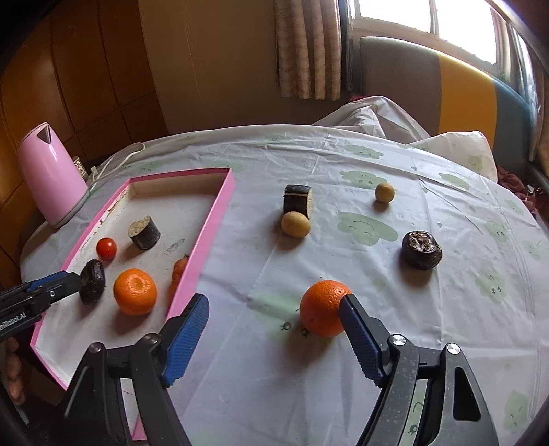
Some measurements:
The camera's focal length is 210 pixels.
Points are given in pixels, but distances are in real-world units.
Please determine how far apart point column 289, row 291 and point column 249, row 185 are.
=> 16.6 cm.
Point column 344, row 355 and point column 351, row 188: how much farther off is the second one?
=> 13.1 cm.
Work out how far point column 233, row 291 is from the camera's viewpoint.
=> 17.2 cm.
